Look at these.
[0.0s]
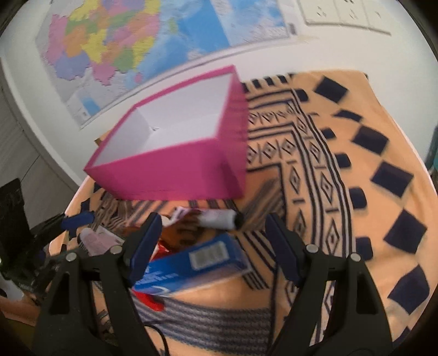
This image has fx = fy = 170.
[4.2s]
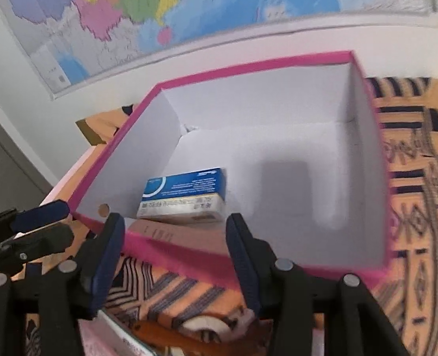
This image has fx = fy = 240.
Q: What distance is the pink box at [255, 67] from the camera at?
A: around 28.3cm
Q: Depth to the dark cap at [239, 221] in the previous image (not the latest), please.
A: around 18.9cm
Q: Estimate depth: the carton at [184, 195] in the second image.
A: around 28.9cm
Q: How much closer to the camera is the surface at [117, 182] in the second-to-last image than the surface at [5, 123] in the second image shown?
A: 68.4cm
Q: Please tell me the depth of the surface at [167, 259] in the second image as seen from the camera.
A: around 20.5cm
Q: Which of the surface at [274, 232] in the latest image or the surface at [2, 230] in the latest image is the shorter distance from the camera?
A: the surface at [2, 230] in the latest image
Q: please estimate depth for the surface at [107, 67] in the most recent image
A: around 43.6cm
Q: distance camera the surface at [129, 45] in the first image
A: around 32.0cm
